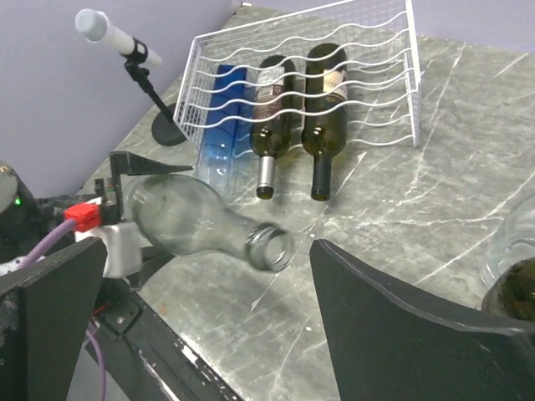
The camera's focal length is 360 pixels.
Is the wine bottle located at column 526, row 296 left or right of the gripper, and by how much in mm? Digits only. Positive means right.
+241
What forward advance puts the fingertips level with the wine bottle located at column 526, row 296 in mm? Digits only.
39
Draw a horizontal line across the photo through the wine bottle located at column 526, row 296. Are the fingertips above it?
yes
